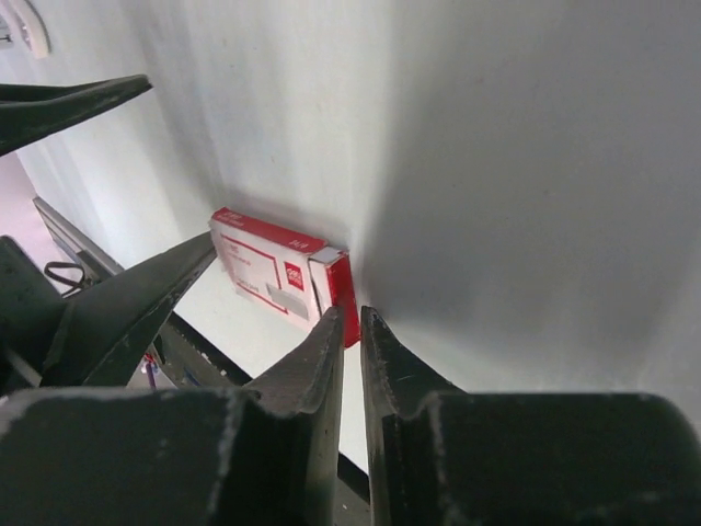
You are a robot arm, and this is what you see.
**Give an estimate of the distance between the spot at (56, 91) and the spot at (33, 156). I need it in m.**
0.470 m

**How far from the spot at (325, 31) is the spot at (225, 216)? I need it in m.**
0.101 m

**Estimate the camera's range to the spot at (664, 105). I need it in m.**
0.066 m

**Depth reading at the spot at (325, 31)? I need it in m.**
0.109 m

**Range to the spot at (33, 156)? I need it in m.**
0.514 m

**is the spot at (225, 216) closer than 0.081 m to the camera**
no

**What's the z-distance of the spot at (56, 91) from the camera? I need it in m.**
0.148 m

